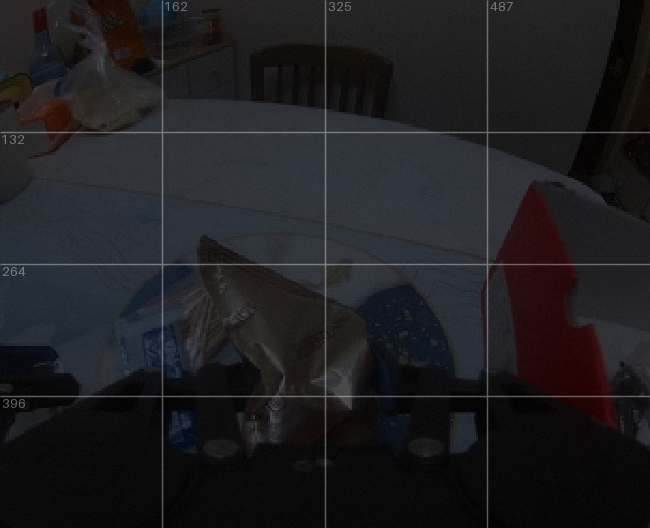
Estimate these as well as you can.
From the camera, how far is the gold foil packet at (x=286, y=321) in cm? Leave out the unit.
11.3
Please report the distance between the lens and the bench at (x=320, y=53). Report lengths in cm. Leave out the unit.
90.4
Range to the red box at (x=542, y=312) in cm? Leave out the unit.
14.9
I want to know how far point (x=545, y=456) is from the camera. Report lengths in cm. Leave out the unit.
4.9
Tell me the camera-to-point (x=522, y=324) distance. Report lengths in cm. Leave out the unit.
16.9
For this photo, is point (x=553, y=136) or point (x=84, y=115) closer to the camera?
point (x=84, y=115)
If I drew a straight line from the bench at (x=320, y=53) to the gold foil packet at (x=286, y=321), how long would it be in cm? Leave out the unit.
102.3
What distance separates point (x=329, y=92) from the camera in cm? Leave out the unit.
101.9
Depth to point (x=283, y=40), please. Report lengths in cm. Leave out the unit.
96.0
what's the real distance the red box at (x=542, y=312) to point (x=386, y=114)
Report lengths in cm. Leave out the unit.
105.5
